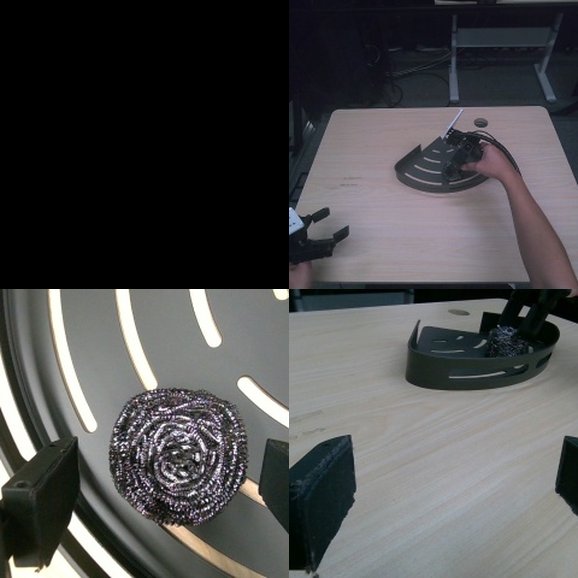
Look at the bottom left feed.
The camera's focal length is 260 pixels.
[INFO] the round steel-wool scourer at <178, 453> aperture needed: 5.7 cm
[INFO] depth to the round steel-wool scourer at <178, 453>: 10.4 cm
